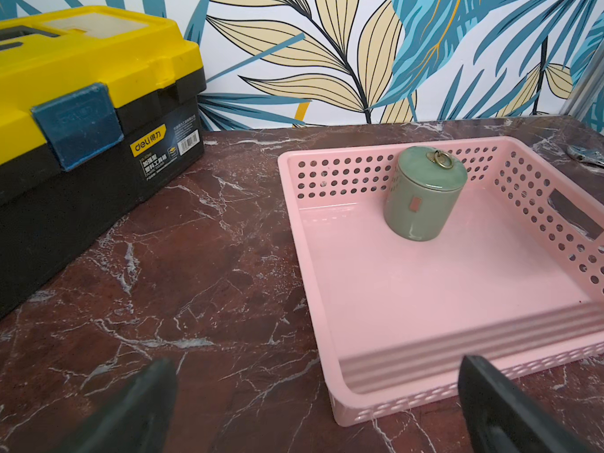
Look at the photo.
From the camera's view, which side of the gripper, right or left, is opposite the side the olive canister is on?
Left.
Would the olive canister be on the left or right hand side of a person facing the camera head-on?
Left.
